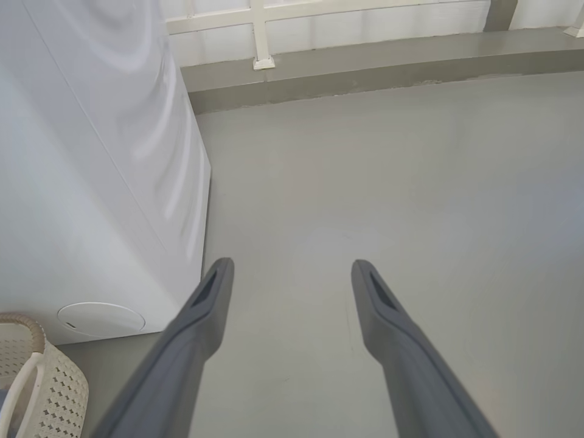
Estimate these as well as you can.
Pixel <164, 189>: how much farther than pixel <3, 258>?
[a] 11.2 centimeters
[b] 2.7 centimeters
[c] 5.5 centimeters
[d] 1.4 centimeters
a
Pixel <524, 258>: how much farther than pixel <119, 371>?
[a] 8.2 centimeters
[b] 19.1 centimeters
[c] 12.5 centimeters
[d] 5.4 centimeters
a
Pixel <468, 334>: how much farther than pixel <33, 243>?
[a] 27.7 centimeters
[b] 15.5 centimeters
b
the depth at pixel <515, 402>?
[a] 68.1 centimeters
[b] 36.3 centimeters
b
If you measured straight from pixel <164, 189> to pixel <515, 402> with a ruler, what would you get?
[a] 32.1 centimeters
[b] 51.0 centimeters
b
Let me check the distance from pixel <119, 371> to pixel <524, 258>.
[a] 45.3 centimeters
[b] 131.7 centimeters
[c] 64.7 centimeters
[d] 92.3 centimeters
c
